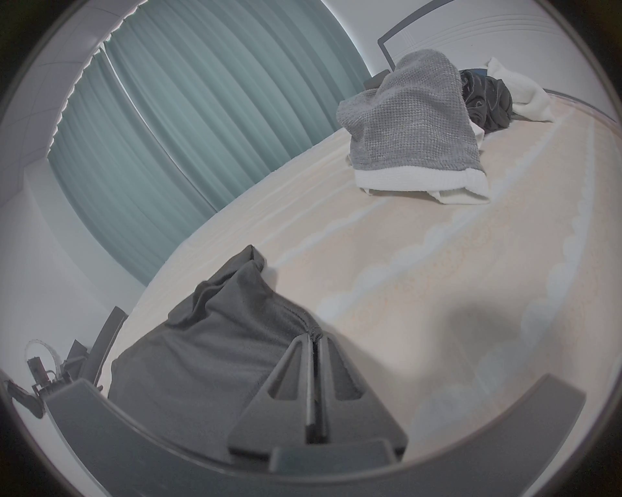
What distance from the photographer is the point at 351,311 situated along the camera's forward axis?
0.09 m

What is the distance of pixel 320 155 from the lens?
0.46 m

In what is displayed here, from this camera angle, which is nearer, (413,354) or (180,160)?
(413,354)

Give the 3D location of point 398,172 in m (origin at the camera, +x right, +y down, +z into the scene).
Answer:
(0.080, -0.069, 0.134)

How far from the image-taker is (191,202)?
1243mm

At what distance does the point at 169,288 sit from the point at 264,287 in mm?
430

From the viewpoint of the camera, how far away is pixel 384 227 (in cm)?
12.8

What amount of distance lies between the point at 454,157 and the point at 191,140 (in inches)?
59.39

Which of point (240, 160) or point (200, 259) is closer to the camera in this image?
point (200, 259)

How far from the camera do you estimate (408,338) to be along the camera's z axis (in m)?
0.07

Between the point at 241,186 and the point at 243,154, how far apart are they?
25.6 centimetres

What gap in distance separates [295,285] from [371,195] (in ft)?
0.40

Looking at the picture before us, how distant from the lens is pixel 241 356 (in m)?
0.10

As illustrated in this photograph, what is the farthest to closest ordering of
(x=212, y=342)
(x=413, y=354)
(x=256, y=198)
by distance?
(x=256, y=198) > (x=212, y=342) > (x=413, y=354)

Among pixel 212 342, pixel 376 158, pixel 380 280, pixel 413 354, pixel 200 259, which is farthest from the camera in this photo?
pixel 200 259

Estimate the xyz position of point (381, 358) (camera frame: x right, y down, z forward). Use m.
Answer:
(0.034, 0.052, 0.067)

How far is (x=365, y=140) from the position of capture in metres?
0.16

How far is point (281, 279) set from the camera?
150 mm

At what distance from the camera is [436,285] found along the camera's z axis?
0.251 feet

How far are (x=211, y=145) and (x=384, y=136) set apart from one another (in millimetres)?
1358

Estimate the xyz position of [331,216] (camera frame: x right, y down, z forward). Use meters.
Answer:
(0.023, -0.035, 0.182)

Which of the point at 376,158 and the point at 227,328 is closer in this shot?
the point at 227,328

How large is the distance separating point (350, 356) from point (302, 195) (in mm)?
258
